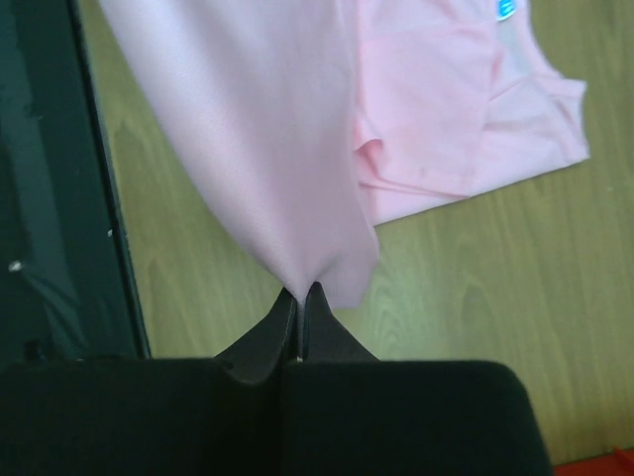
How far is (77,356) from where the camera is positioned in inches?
11.96

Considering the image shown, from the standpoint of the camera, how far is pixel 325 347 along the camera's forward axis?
0.086 metres

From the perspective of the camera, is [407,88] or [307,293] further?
[407,88]

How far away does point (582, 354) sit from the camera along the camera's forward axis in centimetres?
30.4

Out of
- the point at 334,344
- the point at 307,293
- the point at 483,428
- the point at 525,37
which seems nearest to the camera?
the point at 483,428

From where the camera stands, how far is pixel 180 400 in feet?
0.105

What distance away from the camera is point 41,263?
299 mm

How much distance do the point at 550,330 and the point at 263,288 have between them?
22.8 cm

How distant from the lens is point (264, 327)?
0.100 meters

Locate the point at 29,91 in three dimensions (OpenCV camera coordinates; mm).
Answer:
(-222, -113, 294)

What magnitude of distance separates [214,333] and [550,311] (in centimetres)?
26.4

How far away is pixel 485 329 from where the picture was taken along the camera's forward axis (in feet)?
0.995

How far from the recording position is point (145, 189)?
0.298 m

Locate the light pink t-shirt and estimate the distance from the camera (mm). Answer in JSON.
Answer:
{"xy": [277, 149], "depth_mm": 129}

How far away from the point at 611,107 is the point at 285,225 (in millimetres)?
305

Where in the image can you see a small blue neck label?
[506,8]

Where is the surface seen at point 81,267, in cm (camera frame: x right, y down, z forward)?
(-18.6, 2.1, 30.1)

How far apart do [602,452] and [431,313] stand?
0.180 metres

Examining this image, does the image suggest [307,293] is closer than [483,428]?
No
